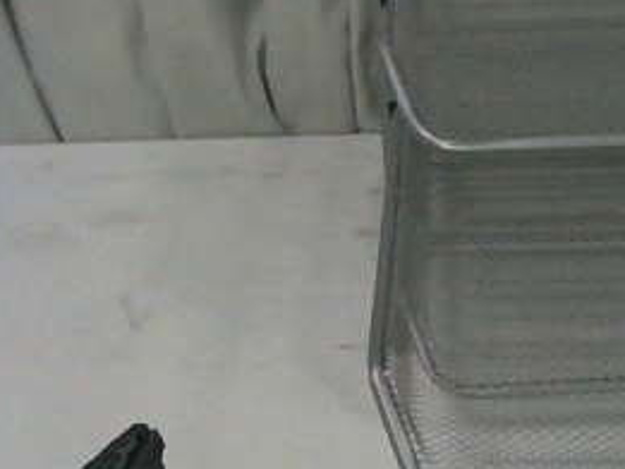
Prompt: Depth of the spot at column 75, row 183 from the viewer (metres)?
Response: 0.738 metres.

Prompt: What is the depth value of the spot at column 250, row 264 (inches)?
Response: 24.6 inches from the camera.

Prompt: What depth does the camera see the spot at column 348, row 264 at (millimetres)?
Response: I'd say 613 millimetres.

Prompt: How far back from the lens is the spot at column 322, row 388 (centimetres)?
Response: Maybe 51.7 centimetres.

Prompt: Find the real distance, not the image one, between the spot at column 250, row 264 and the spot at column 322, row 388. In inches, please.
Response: It's about 5.2 inches.

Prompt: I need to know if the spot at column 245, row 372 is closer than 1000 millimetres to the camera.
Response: yep

